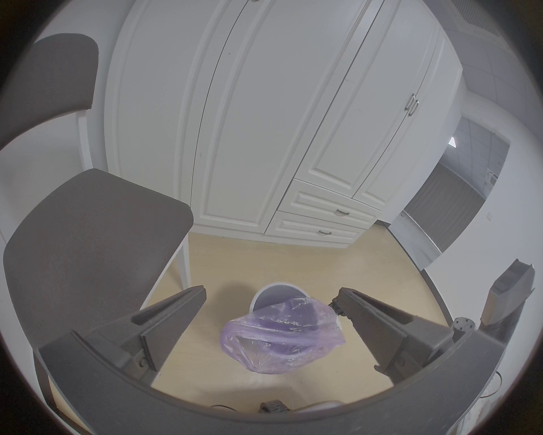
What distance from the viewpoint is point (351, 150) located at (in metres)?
0.567

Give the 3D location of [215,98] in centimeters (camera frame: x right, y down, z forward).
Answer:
(-17.3, -37.1, 35.9)

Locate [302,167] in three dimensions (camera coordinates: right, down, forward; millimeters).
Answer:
(131, -211, 589)

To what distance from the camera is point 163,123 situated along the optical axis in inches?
14.36

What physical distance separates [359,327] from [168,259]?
0.821 feet

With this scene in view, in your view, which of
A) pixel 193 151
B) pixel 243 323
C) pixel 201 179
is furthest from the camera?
pixel 201 179

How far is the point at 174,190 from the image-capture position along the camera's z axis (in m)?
0.542

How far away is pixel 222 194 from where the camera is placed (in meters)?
0.610

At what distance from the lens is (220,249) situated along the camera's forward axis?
2.409ft

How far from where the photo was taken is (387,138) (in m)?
0.543

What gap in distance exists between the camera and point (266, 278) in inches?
28.09

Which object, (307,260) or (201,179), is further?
(307,260)

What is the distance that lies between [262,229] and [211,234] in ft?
0.918

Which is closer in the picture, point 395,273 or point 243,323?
point 243,323

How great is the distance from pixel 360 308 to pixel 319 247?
106.3 cm

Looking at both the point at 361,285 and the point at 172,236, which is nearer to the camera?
the point at 172,236

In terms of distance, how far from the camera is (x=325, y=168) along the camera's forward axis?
2.013ft

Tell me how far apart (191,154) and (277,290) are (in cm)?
56.2

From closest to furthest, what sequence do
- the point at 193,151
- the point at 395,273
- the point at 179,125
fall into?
the point at 179,125, the point at 193,151, the point at 395,273

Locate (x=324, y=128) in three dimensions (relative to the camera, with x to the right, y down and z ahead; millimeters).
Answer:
(204, -339, 488)

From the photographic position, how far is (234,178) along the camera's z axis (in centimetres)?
56.8

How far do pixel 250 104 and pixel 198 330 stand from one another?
803mm

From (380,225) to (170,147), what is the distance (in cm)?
275.3
